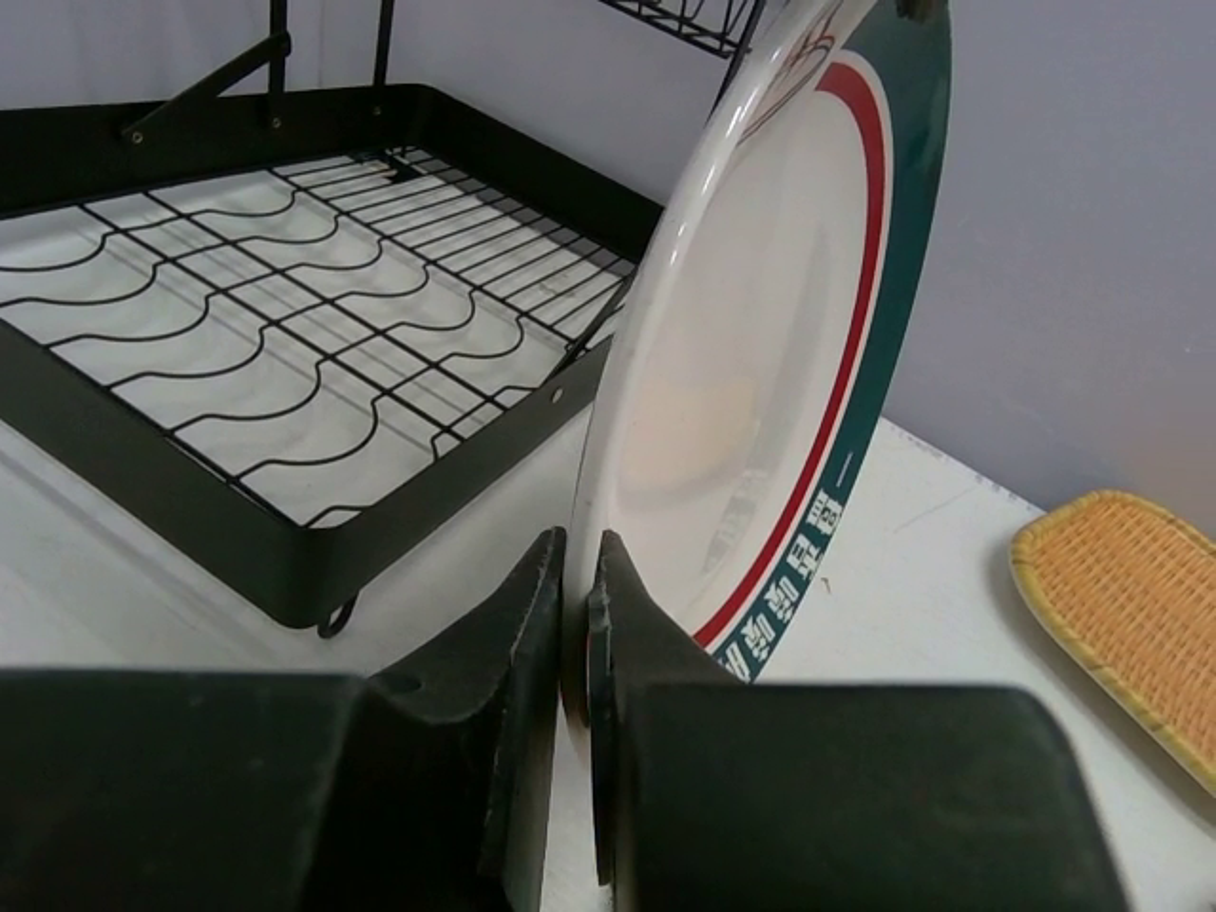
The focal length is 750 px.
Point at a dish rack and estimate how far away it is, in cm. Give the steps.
Location: (297, 314)
Edges: (64, 108), (518, 458)
Size in pixels = √((518 − 64)² + (458 − 108)²) = 573 px
True size ≈ 28.7 cm
Distance from the camera = focal length × true size / size in pixels = 750 × 28.7 / 573 = 37.6 cm
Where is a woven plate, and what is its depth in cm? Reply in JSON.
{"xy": [1112, 570], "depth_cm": 44.5}
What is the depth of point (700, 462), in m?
0.20
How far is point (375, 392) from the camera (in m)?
0.37
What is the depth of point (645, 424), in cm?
16.6
